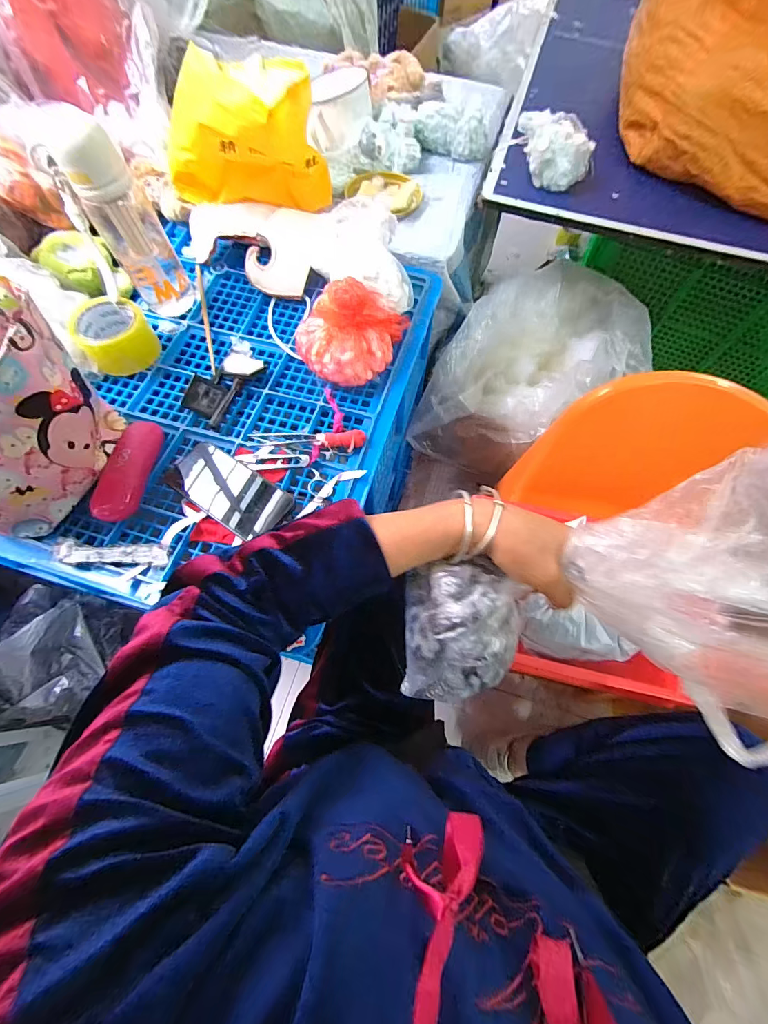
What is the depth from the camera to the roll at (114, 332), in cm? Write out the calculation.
Opposite edges: (70, 338), (158, 338)
True size across the view ≈ 13.3 cm
Apparent size = 158 - 70 = 88 px
Focal length ≈ 390 px
Depth = focal length × true size / apparent size = 390 × 13.3 / 88 = 58.9 cm
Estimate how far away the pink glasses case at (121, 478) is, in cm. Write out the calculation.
Opposite edges: (146, 421), (106, 522)
True size across the view ≈ 14.3 cm
Apparent size = √((146 - 106)² + (522 - 421)²) = 109 px
Depth = focal length × true size / apparent size = 390 × 14.3 / 109 = 51.2 cm
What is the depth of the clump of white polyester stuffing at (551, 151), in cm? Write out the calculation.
Opposite edges: (556, 112), (556, 192)
True size across the view ≈ 15.4 cm
Apparent size = 192 - 112 = 80 px
Depth = focal length × true size / apparent size = 390 × 15.4 / 80 = 75.1 cm
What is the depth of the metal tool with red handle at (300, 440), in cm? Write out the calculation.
Opposite edges: (249, 439), (365, 439)
True size across the view ≈ 16.0 cm
Apparent size = 365 - 249 = 116 px
Depth = focal length × true size / apparent size = 390 × 16.0 / 116 = 53.8 cm
